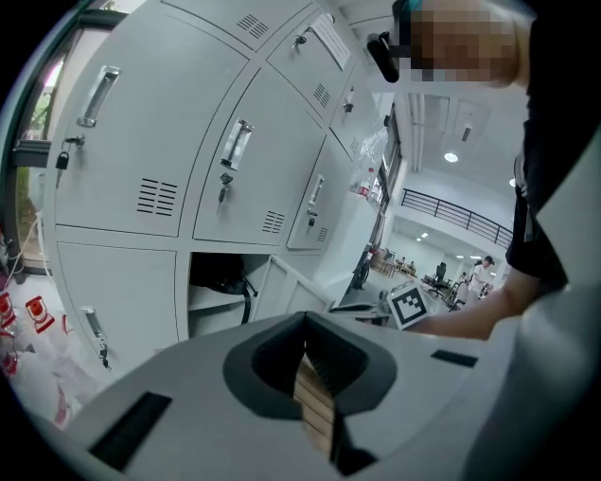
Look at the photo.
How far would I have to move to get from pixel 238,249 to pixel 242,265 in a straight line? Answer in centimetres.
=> 26 centimetres
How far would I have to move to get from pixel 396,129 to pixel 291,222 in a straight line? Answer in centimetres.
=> 550 centimetres
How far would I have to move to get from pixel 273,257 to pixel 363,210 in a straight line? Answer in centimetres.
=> 60 centimetres
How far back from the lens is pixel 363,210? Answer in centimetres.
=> 78 centimetres
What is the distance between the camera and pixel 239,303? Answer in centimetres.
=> 56 centimetres
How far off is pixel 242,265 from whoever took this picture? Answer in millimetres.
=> 590 millimetres
